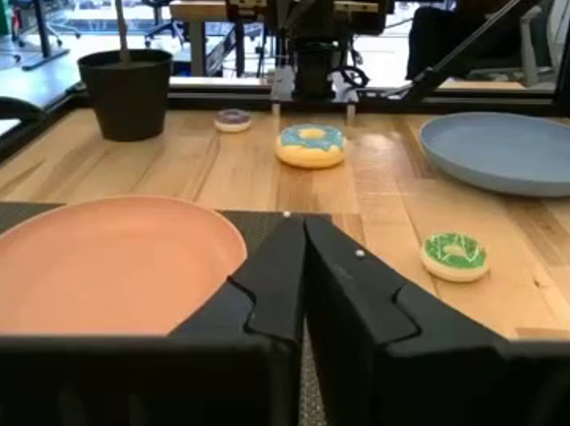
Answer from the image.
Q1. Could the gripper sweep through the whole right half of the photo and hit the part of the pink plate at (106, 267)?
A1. No

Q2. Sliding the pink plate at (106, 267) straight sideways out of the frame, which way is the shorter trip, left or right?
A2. Left

